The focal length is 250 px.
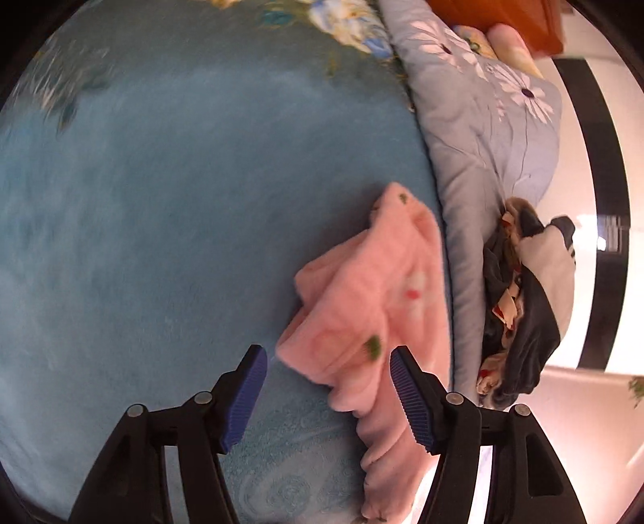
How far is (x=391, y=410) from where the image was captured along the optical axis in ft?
0.604

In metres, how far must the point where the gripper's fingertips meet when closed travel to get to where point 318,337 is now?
0.027

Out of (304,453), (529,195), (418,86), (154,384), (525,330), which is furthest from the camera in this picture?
(529,195)

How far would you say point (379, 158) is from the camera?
0.770ft

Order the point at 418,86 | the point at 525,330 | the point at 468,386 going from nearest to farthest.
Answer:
1. the point at 418,86
2. the point at 525,330
3. the point at 468,386

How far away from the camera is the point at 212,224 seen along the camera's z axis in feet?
0.450

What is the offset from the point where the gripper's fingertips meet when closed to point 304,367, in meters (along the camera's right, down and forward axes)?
(-0.014, 0.021, 0.028)

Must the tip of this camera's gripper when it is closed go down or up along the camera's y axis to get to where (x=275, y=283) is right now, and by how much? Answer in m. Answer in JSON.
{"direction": "up", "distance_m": 0.034}

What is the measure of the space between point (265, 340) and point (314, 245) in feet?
0.264

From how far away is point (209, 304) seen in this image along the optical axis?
0.456 feet

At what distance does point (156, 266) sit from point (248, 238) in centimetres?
6.2

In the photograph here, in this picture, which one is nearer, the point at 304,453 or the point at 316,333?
the point at 316,333

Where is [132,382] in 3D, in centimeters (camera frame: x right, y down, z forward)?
(-11.5, 5.9, 10.5)

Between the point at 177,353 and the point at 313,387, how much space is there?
0.117 meters

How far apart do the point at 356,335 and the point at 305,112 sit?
7.20 inches

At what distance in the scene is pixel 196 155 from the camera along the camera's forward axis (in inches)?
4.89

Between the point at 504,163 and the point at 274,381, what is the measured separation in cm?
74.8

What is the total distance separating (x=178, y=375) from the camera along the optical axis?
0.125m

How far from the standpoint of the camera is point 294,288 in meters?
0.180

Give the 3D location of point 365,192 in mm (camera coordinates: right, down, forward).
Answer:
(37, -87, 223)

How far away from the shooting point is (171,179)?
11.6cm

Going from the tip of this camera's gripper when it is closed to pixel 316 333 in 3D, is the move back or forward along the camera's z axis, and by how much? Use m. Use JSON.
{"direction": "forward", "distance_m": 0.026}

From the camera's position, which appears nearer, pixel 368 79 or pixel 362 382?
pixel 362 382

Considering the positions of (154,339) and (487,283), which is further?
(487,283)

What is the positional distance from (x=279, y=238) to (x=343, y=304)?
0.064 meters

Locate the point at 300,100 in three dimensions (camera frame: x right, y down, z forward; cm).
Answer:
(-2.1, -15.5, 16.9)

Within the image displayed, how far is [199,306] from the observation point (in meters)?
0.135
